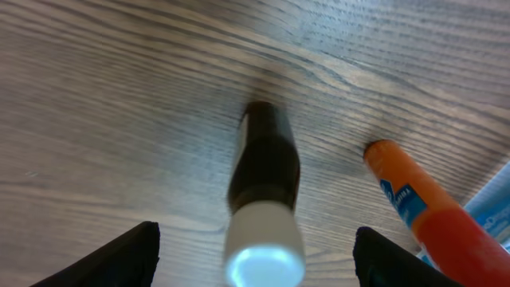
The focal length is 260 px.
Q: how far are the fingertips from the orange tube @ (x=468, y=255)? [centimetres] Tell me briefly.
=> Distance from the fingertips to the orange tube @ (x=468, y=255): 9.0 cm.
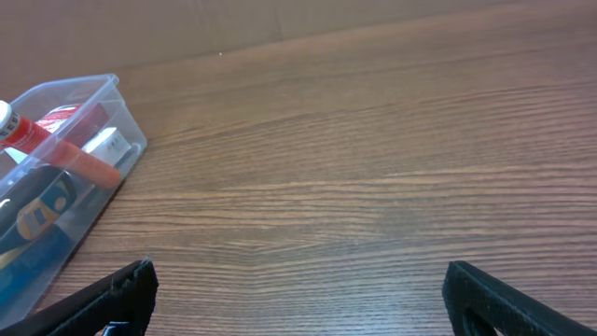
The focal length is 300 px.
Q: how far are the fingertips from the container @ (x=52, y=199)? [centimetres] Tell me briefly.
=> Distance from the fingertips to the container @ (x=52, y=199): 29.9 cm.
